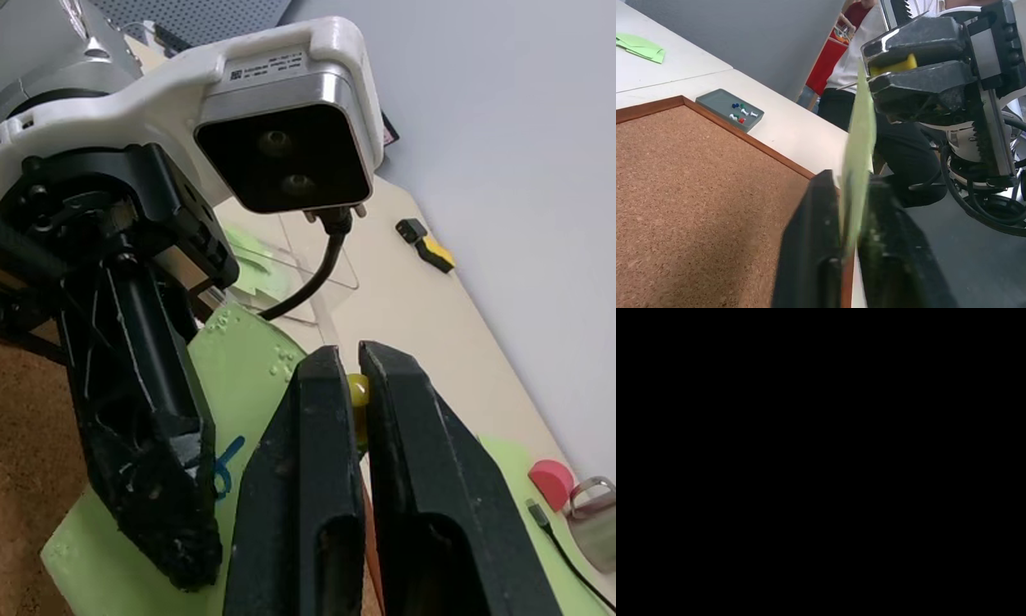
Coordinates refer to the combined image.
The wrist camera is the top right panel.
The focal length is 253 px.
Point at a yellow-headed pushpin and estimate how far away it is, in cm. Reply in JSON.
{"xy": [893, 66], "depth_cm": 9.6}
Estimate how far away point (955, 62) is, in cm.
9.9
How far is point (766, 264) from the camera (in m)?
0.206
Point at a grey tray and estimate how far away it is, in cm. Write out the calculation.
Pixel: (718, 101)
Endpoints: (705, 93), (757, 123)
Size in pixels = √((757 − 705)² + (123 − 93)²) = 60 px
Real size ≈ 9.6 cm
Distance = focal length × real size ÷ size in pixels = 253 × 9.6 ÷ 60 = 40.5 cm
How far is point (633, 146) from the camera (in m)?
0.234
